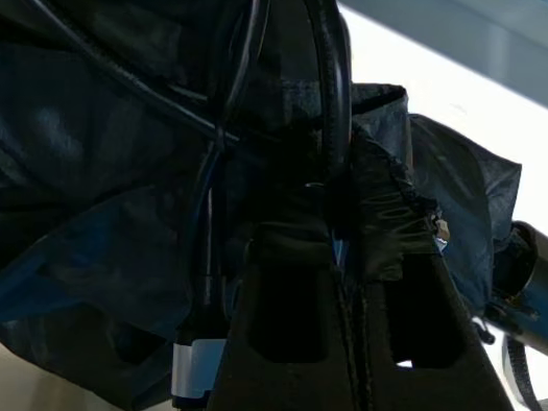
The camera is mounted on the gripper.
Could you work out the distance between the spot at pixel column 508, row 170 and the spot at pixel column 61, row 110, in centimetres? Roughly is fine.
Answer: 14
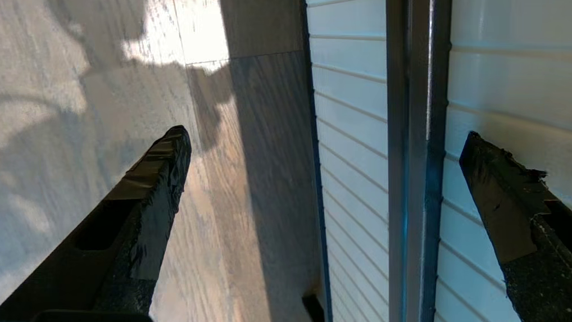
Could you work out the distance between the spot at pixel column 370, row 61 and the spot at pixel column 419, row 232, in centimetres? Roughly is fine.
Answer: 10
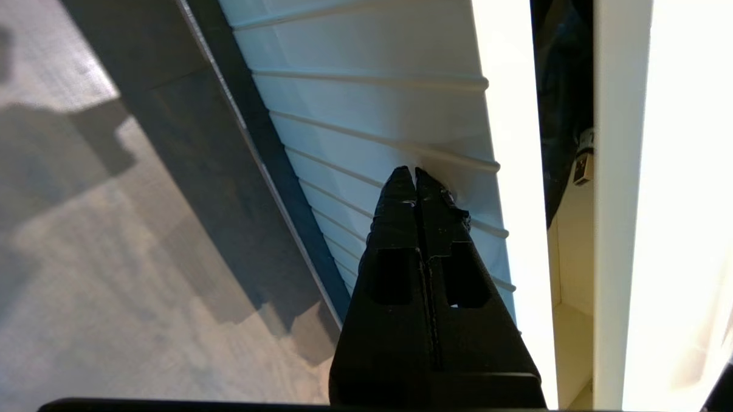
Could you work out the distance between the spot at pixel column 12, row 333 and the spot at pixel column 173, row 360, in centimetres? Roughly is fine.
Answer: 16
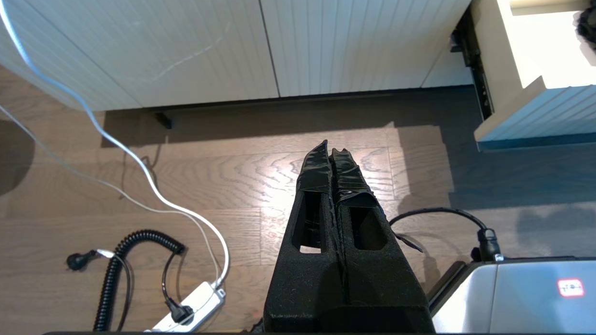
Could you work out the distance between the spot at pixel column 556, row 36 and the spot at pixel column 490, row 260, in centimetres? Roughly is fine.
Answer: 37
